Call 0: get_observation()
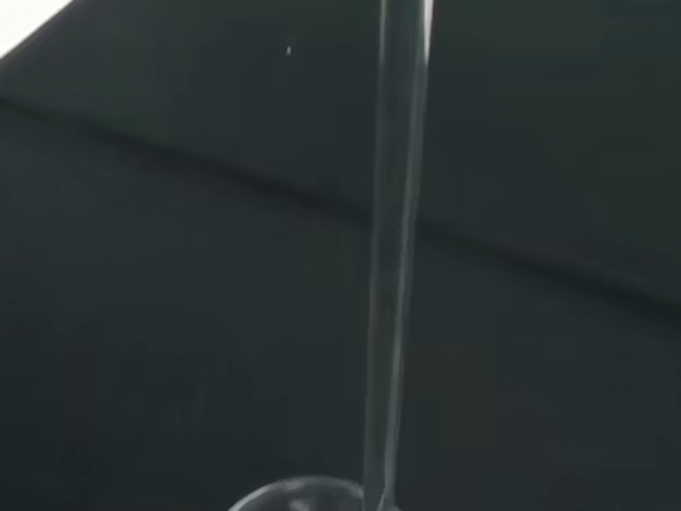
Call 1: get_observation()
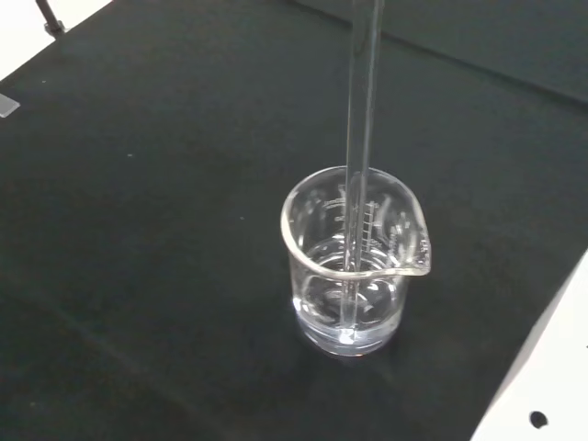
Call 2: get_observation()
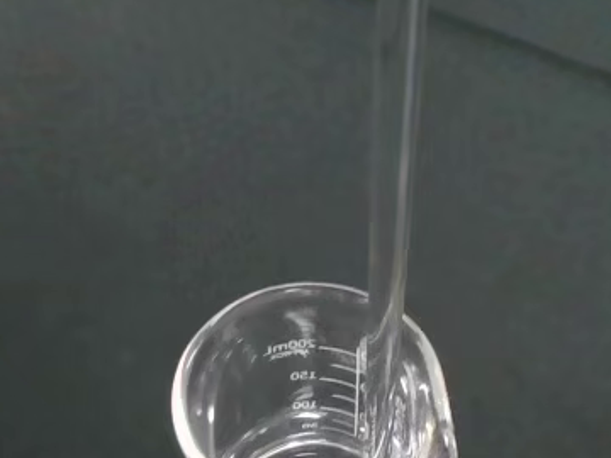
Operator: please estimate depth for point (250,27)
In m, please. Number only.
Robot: 0.495
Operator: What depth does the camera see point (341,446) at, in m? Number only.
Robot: 0.320
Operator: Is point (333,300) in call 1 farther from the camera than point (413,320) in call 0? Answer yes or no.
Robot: no
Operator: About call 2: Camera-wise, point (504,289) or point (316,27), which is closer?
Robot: point (504,289)
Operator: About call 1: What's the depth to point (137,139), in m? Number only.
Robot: 0.443
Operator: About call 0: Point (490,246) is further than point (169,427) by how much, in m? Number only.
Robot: 0.085
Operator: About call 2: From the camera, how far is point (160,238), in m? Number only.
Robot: 0.412
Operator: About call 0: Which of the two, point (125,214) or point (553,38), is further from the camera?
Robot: point (553,38)
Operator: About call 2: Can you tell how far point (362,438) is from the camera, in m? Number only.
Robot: 0.316
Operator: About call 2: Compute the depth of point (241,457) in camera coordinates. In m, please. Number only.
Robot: 0.311
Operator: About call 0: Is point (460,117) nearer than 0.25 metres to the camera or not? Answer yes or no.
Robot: no
